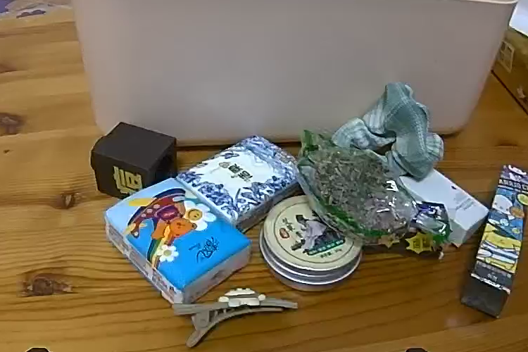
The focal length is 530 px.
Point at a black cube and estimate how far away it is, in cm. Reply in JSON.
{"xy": [132, 169], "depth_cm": 28.6}
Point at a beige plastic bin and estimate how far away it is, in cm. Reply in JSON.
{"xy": [287, 56], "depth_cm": 28.4}
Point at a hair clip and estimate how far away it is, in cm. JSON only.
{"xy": [231, 308], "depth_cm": 24.4}
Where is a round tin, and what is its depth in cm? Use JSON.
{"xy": [310, 244], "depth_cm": 26.4}
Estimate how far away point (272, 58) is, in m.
0.284
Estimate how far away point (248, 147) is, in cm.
31.3
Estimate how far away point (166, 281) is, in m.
0.250
